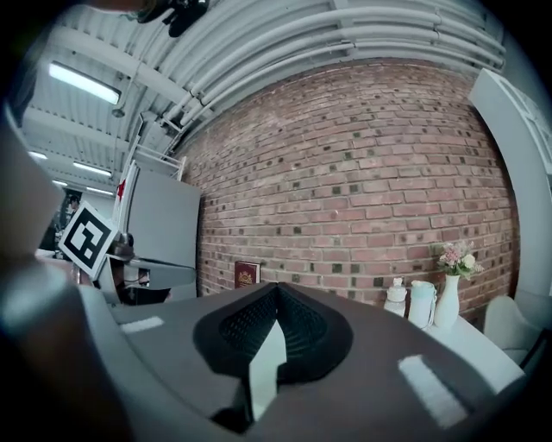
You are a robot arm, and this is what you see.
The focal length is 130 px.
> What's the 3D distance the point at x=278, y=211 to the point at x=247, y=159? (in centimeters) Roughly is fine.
Around 47 cm
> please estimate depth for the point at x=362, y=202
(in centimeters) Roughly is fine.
Around 50 cm
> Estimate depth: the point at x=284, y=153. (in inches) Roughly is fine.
Around 28 in
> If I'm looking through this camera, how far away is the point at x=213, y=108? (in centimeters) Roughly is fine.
Around 136 cm
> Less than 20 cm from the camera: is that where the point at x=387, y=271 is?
No
